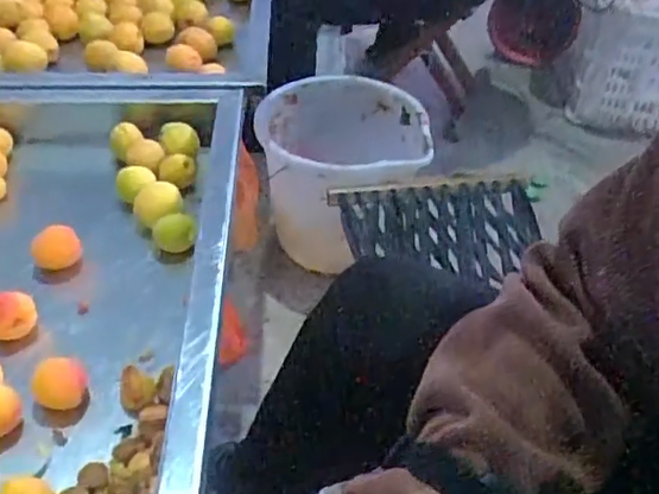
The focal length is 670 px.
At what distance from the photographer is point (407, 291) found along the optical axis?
808mm

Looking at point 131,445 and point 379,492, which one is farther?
point 131,445

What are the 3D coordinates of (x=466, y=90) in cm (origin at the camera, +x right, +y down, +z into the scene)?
(29.7, -34.0, 147.7)

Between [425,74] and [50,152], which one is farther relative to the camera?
[425,74]

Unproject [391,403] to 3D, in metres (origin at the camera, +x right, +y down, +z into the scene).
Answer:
(0.073, 0.186, 0.806)

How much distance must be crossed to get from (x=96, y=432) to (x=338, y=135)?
68.1 cm

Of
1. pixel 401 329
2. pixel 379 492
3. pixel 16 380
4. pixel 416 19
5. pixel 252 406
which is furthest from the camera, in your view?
pixel 416 19

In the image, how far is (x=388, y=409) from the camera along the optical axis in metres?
0.806

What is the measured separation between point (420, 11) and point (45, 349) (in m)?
0.971

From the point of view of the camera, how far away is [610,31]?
133.2cm

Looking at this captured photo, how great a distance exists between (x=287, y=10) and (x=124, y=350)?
802 mm

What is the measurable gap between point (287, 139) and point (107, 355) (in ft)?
1.971

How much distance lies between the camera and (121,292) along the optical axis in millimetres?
597

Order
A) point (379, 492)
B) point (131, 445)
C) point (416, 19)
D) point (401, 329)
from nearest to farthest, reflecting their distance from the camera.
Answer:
1. point (379, 492)
2. point (131, 445)
3. point (401, 329)
4. point (416, 19)

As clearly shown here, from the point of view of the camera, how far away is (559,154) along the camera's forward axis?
4.444 ft

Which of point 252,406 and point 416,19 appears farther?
point 416,19

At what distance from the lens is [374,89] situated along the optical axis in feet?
3.646

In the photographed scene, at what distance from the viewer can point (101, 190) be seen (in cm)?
72.4

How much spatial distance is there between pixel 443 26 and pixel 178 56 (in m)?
0.633

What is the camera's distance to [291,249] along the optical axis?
1.172 m

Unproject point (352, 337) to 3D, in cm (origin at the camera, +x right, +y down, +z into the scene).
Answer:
(2.7, 10.8, 80.3)

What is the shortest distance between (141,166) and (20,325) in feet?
0.665

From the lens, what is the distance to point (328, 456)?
0.791 metres
